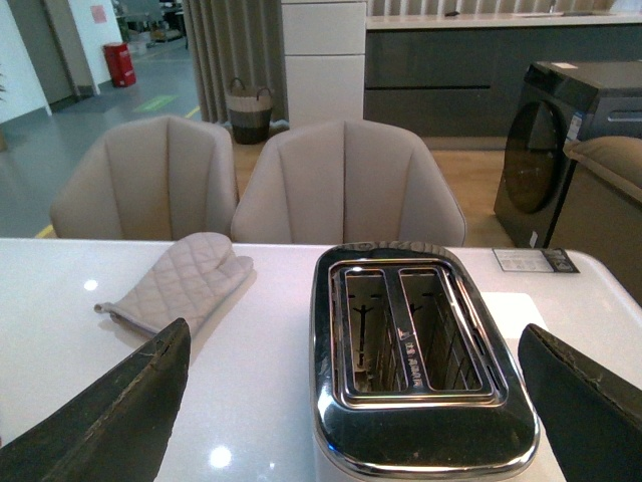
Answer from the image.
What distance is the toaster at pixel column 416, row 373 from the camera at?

around 292mm

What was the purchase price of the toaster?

The price of the toaster cannot be determined from this photo.

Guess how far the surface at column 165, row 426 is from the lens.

around 86mm

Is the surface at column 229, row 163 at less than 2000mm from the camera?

yes

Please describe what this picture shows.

The picture shows a two-slot toaster and an oven mitt on a table with two upholstered chairs behind it, while cabinets, a basket and a front-loading machine are visible in the background and dark gripper fingers appear at the lower edges.

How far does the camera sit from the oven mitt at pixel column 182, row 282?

around 643mm

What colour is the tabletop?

The tabletop is white.

